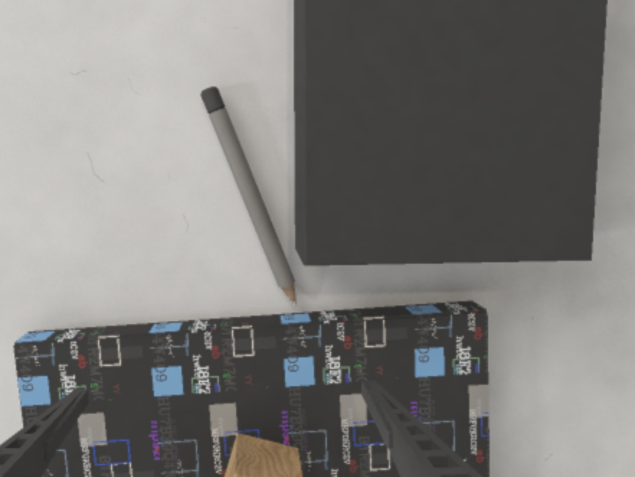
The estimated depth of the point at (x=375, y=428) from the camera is 19.8 cm.
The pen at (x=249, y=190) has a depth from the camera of 17.7 cm.
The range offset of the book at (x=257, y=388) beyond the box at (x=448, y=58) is 3.4 cm.
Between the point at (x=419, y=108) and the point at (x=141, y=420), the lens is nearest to the point at (x=419, y=108).
